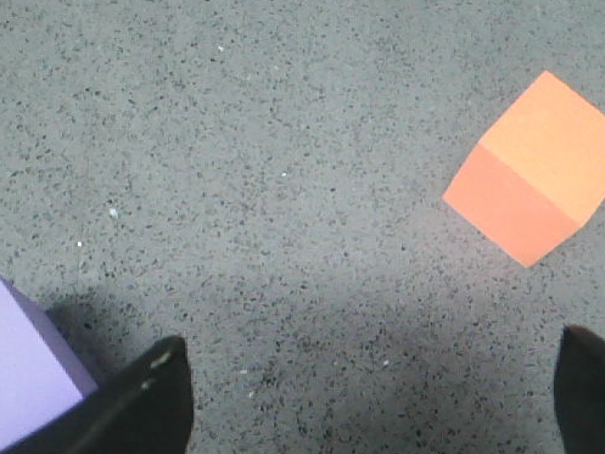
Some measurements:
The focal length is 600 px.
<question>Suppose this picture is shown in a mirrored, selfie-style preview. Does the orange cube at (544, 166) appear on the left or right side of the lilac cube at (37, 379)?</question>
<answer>left</answer>
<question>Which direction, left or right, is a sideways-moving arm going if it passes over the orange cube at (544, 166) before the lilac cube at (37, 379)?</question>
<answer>left</answer>
